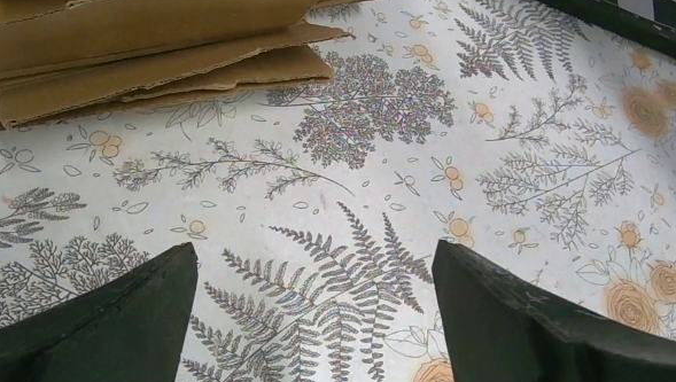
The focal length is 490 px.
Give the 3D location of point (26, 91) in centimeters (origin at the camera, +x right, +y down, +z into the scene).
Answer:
(-14.6, -4.7, 22.4)

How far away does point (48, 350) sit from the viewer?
6.8cm

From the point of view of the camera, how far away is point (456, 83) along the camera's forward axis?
1.154 ft

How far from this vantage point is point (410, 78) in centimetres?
34.1

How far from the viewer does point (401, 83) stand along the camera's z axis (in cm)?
33.7

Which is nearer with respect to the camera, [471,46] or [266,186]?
[266,186]

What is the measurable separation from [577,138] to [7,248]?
36.7 centimetres

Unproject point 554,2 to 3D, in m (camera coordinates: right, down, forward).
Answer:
(0.178, -0.154, 0.408)

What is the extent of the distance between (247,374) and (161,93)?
0.143 meters

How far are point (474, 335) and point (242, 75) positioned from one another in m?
0.193

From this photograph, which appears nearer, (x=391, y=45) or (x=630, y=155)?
(x=391, y=45)

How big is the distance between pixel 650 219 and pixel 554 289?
0.108m

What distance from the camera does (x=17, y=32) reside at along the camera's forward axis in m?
0.188

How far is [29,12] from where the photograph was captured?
0.822 ft

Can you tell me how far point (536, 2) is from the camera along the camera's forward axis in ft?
1.358

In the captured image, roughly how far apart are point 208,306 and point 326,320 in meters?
0.062

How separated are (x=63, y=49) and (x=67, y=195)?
0.072 metres

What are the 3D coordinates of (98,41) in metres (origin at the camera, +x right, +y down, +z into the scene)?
(-0.111, -0.069, 0.224)

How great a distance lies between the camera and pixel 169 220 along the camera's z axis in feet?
0.836

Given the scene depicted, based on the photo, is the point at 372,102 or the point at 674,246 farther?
the point at 674,246

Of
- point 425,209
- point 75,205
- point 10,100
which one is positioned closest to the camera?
point 10,100

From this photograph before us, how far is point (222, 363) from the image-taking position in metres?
0.236

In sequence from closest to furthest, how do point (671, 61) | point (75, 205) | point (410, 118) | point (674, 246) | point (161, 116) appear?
point (75, 205)
point (161, 116)
point (410, 118)
point (674, 246)
point (671, 61)
